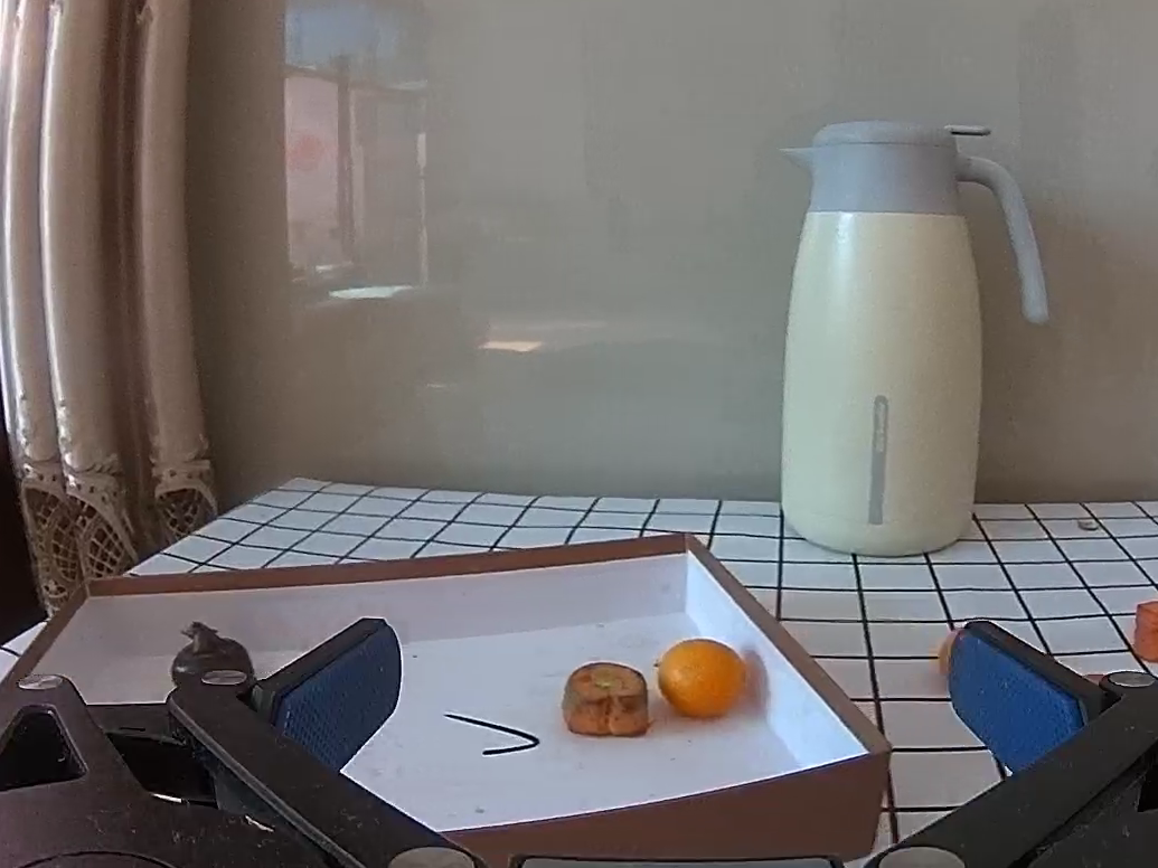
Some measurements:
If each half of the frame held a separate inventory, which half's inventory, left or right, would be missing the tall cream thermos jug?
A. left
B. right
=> A.
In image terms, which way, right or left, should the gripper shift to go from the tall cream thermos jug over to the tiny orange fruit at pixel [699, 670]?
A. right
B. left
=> B.
